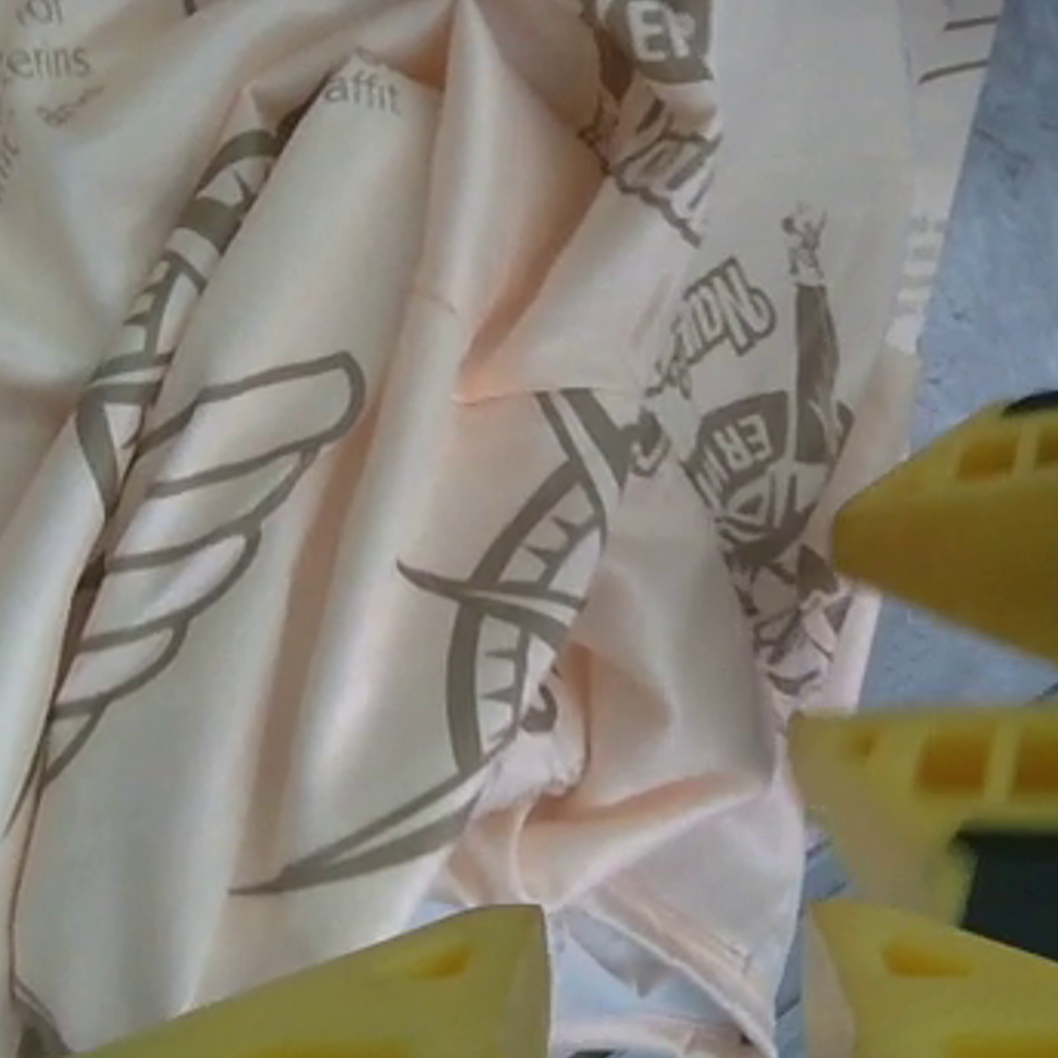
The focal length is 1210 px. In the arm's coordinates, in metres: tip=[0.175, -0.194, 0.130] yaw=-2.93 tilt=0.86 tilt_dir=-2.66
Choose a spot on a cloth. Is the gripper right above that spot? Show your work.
Cloth: pixel (290, 256)
Going straight down, the gripper lands at: (201, 711)
Offset right in the image ≈ 0.022 m
Offset up in the image ≈ 0.051 m
Image right, in the arm's axes = (cos(yaw), sin(yaw)) = (cos(-2.93), sin(-2.93)) = (-0.978, -0.210)
Image up, in the arm's axes = (-sin(yaw), cos(yaw)) = (0.210, -0.978)
Move = offset right × image right + offset up × image up = 0.022 × (-0.978, -0.210) + 0.051 × (0.210, -0.978) = (-0.011, -0.054) m
Goal = tip + move = (0.175, -0.194) + (-0.011, -0.054) = (0.164, -0.248) m
Length of the move = √((-0.011)² + (-0.054)²) = 0.055 m
Lined up (within 0.02 m)? 0.055 ≥ 0.02, so no
